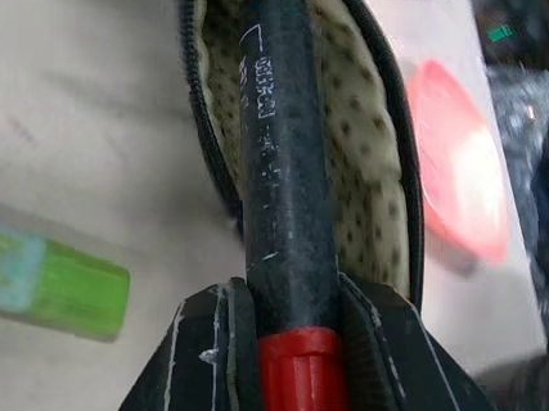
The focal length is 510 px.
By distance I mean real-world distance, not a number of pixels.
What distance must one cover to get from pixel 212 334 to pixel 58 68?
15.5 cm

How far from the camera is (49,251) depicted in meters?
0.168

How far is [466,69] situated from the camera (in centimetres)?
53.7

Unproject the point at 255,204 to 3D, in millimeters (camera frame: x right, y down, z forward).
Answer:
(-4, 0, 105)

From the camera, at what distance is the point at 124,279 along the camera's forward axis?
0.187 m

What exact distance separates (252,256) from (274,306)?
1.3 cm

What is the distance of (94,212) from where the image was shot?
0.186 meters

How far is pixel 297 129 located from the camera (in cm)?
11.1

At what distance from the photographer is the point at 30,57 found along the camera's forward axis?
183 mm

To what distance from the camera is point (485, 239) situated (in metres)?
0.400

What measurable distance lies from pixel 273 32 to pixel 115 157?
103 millimetres

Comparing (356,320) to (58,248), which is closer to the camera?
(356,320)

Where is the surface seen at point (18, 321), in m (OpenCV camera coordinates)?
(-0.081, 0.037, 0.152)

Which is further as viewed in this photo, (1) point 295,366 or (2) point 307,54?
(2) point 307,54

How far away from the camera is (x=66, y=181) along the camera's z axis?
0.180 metres

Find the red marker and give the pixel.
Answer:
(286,163)

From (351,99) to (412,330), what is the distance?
7.8cm

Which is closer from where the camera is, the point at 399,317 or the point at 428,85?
the point at 399,317
